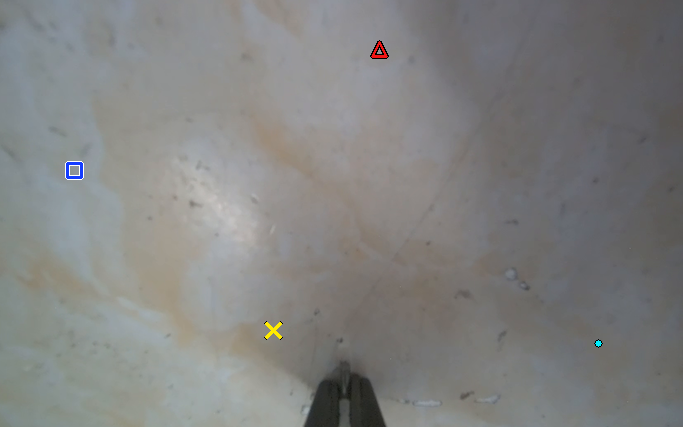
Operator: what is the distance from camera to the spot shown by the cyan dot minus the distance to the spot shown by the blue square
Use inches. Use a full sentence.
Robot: The distance from the camera to the spot shown by the cyan dot minus the distance to the spot shown by the blue square comes out to 0.8 inches.
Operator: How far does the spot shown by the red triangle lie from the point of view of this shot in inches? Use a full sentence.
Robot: The range from the camera to the spot shown by the red triangle is 2.3 inches.
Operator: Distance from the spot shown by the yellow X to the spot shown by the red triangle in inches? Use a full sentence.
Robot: The distance of the spot shown by the red triangle from the spot shown by the yellow X is about 2.9 inches.
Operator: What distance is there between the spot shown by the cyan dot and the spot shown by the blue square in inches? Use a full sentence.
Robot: Measured point to point, the spot shown by the cyan dot and the spot shown by the blue square are 6.1 inches apart.
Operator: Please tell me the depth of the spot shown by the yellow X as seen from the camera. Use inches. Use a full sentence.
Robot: The camera sees the spot shown by the yellow X at a depth of 3.3 inches.
